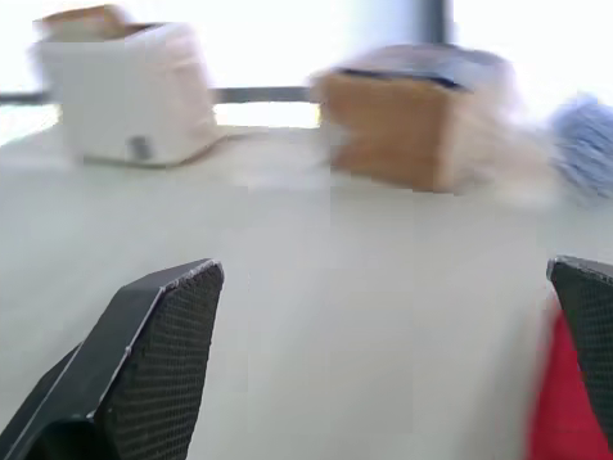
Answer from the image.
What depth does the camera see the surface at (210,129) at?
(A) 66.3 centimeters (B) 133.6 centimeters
(A) 66.3 centimeters

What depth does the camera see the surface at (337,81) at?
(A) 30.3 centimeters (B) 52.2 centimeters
(B) 52.2 centimeters

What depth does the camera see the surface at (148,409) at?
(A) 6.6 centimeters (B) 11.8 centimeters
(A) 6.6 centimeters

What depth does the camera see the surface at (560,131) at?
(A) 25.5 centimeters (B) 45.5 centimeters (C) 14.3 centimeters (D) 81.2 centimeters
(B) 45.5 centimeters

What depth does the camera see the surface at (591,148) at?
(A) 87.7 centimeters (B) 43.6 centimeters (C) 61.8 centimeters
(B) 43.6 centimeters

